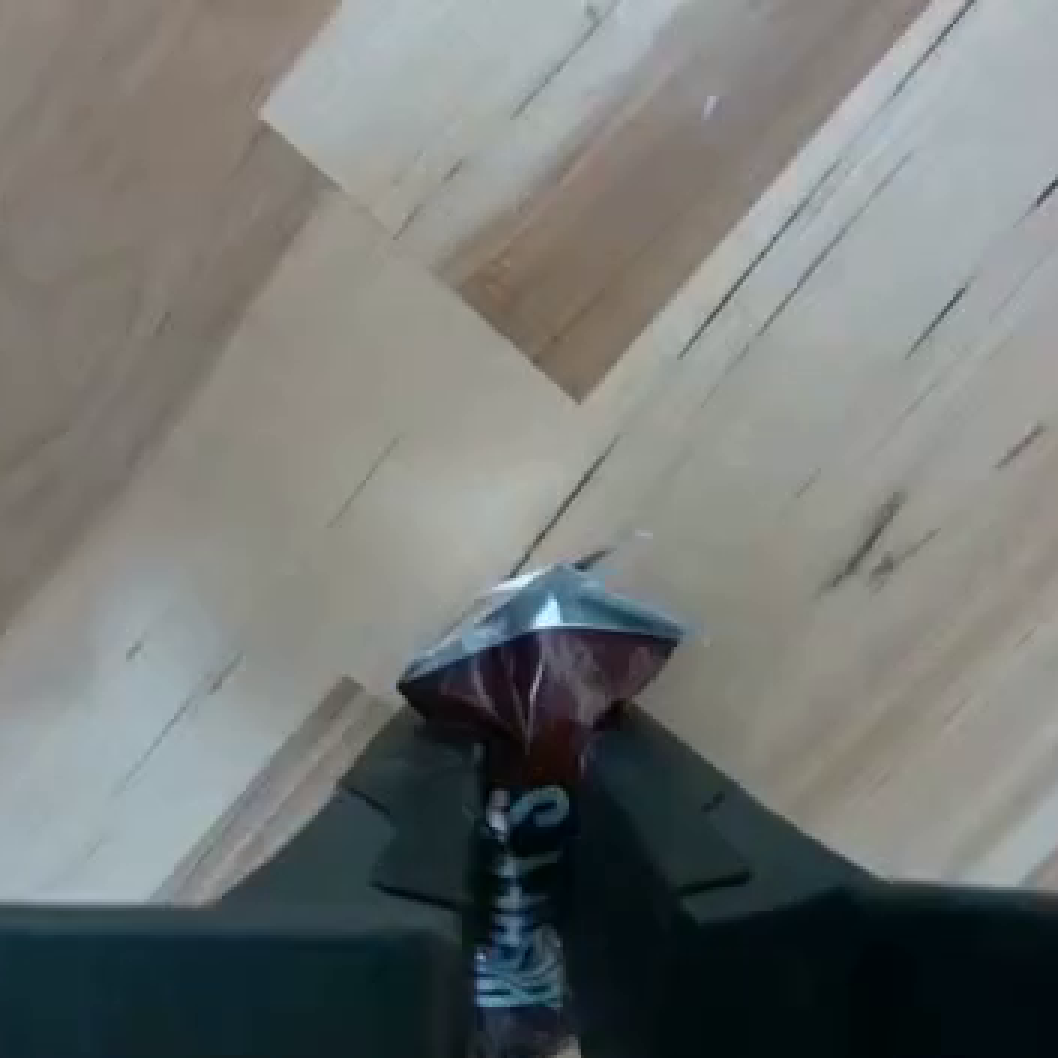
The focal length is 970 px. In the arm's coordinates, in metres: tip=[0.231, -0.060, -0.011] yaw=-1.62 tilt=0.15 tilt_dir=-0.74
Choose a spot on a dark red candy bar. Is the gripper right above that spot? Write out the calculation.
Dark red candy bar: at (537, 675)
Going straight down, the gripper lands at: (502, 699)
Offset right in the picture ≈ 0.001 m
Offset up in the picture ≈ 0.009 m
Picture right, in the arm's axes = (cos(yaw), sin(yaw)) = (cos(-1.62), sin(-1.62)) = (-0.049, -0.999)
Picture up, in the arm's axes = (-sin(yaw), cos(yaw)) = (0.999, -0.049)
Move = offset right × picture right + offset up × picture up = 0.001 × (-0.049, -0.999) + 0.009 × (0.999, -0.049) = (0.009, -0.001) m
New position = tip + move = (0.231, -0.060) + (0.009, -0.001) = (0.240, -0.061) m
Distance to move = √(0.009² + (-0.001)²) = 0.009 m
Lined up (within 0.02 m)? 0.009 < 0.02, so yes
